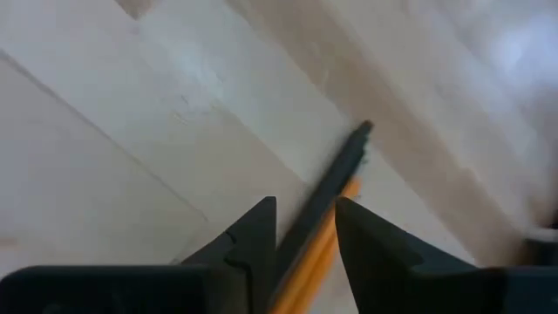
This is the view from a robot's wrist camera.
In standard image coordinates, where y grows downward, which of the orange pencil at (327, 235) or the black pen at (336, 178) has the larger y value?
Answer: the orange pencil
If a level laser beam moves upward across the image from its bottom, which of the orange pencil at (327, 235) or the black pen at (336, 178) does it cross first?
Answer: the orange pencil
